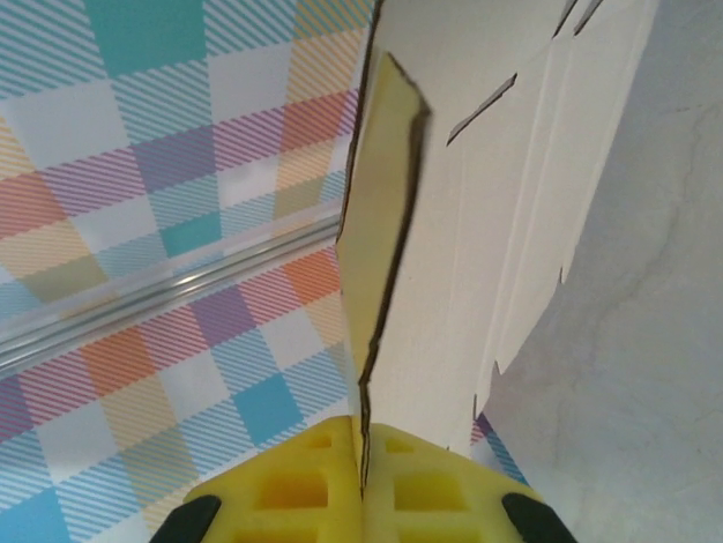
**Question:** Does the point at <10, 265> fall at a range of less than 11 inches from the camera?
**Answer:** No.

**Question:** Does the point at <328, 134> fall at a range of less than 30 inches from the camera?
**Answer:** Yes.

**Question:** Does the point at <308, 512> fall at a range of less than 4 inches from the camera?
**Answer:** Yes.

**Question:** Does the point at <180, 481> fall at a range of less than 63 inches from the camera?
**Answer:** Yes.

